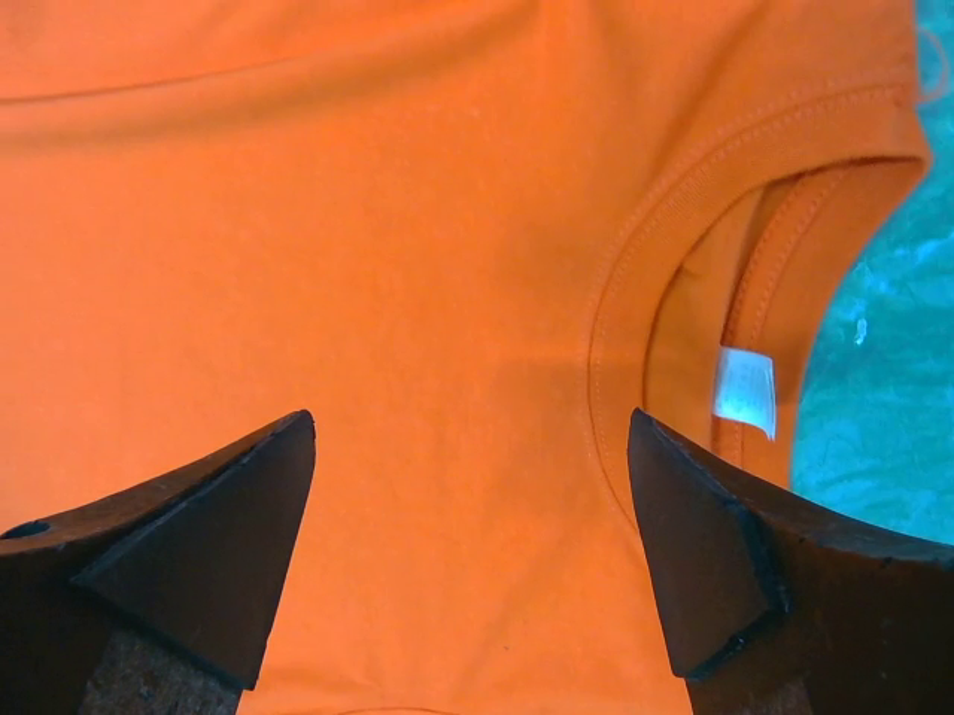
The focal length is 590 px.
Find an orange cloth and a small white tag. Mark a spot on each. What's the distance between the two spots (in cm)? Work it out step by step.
Orange cloth: pixel (468, 230), depth ≈ 22.8 cm
Small white tag: pixel (747, 373), depth ≈ 20.7 cm
Offset across the image ≈ 11.4 cm
Depth offset = 22.8 − 20.7 = 2.1 cm
Distance = √(offset across the image² + depth offset²) = √(11.4² + 2.1²) = 11.6 cm
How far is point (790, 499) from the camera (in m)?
0.090
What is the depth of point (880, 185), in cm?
18.9
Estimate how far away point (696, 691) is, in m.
0.099
